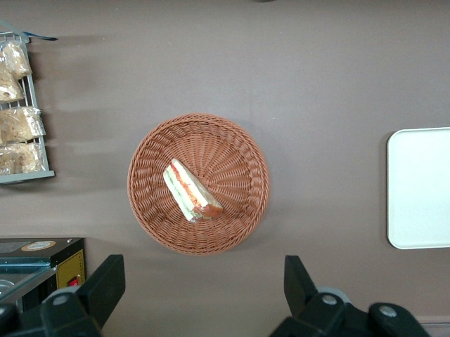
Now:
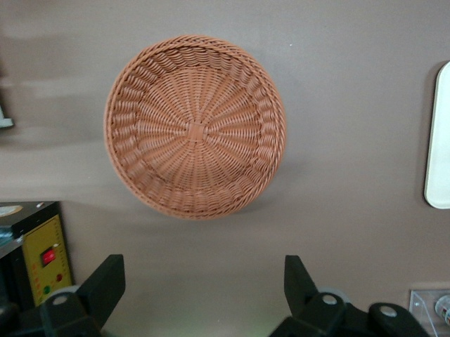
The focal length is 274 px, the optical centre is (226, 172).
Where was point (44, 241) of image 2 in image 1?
[71, 272]
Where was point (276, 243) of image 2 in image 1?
[265, 277]
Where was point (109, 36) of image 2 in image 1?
[135, 110]
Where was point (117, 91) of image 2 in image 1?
[139, 152]
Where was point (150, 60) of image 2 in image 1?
[166, 129]
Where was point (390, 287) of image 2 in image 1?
hidden
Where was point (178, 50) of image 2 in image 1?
[187, 123]
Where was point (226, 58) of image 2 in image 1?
[223, 129]
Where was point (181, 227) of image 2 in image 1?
[184, 262]
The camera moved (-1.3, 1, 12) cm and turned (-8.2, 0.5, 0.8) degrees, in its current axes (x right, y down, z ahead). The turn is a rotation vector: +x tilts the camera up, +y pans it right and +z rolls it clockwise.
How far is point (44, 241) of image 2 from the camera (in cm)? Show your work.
Same point in image 1: (71, 272)
Lens distortion: small
Without the rotation = (71, 272) rotated by (8.2, -0.5, -0.8) degrees = (75, 232)
Parallax in x = 75 − 44 = 31 px
Pixels from centre = 75 − 226 = -151 px
Depth = (focal length × move right − pixels from centre × move ahead) / parallax = (274 × (-1.3) − (-151) × 12) / 31 = (-356.2 − (-1812)) / 31 = 1455.8 / 31 = 47.0 cm
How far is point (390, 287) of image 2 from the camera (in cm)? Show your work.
Same point in image 1: hidden, so can't triangulate
Depth ≈ 55.6 cm
